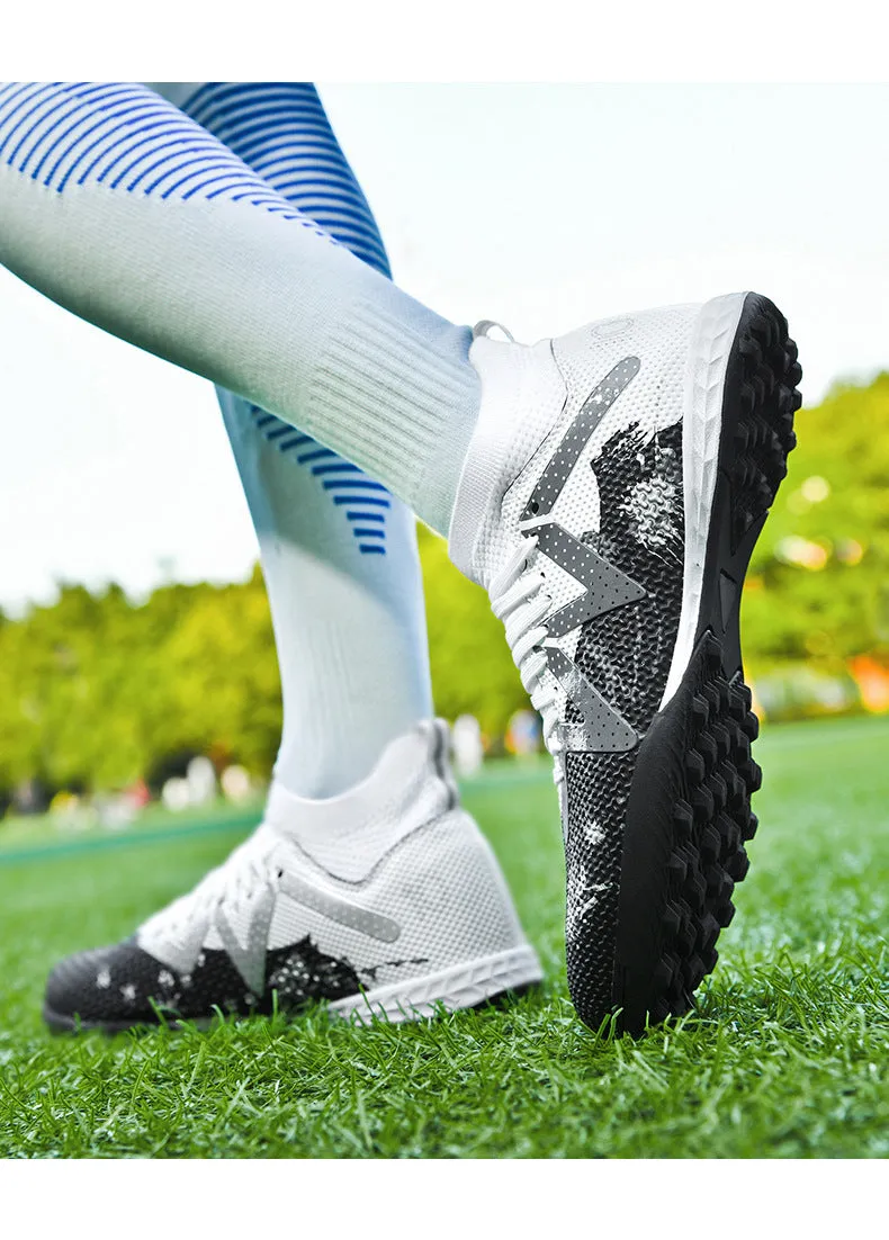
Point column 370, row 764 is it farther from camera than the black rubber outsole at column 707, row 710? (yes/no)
yes
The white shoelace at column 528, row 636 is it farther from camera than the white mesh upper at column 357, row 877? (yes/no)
no
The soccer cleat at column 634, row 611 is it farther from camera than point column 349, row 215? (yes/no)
no
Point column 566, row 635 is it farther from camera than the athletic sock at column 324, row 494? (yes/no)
no
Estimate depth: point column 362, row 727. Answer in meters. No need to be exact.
Somewhere near 0.78 m.
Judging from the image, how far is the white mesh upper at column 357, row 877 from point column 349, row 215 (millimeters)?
About 304 mm.
